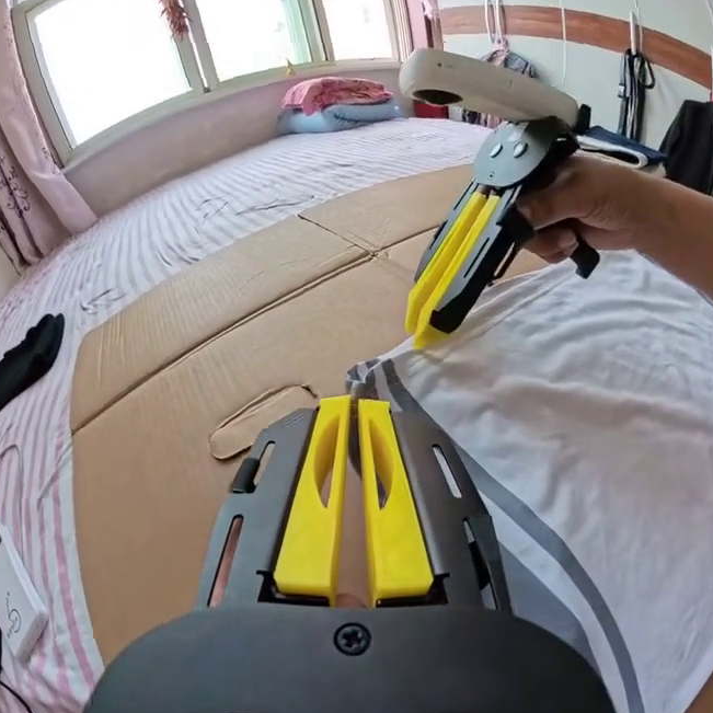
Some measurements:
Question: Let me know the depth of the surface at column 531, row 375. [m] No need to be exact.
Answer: Roughly 0.31 m.

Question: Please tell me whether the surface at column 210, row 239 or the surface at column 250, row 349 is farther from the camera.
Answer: The surface at column 210, row 239.

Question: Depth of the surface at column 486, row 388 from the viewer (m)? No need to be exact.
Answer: Roughly 0.31 m.

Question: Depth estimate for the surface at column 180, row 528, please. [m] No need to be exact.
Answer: Roughly 0.25 m.

